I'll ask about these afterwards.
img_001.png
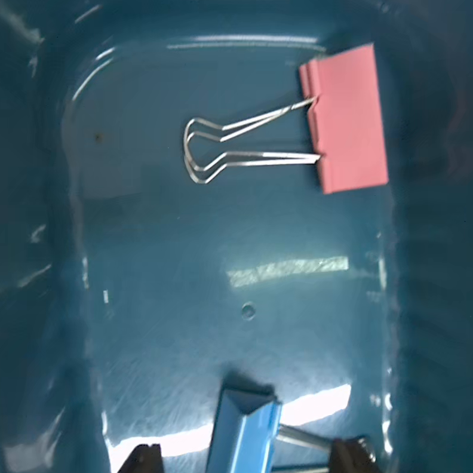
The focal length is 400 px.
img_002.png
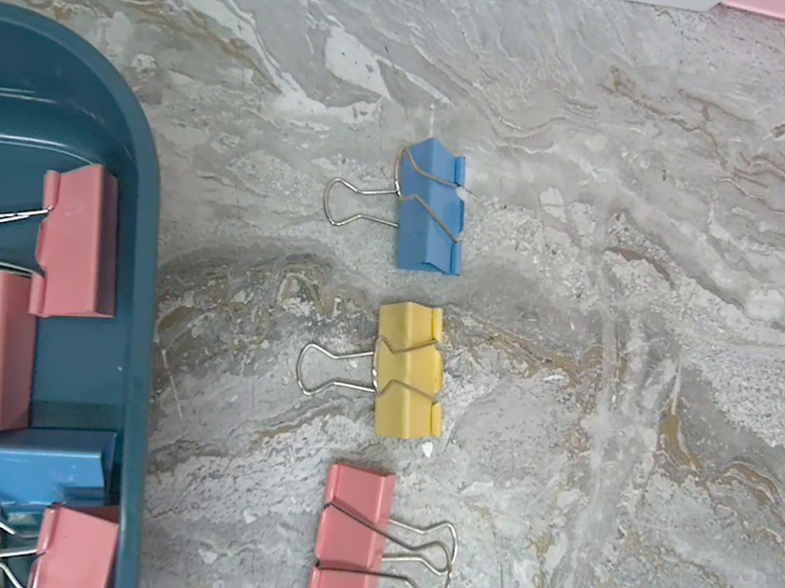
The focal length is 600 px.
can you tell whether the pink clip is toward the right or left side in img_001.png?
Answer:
right
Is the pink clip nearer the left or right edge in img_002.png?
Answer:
left
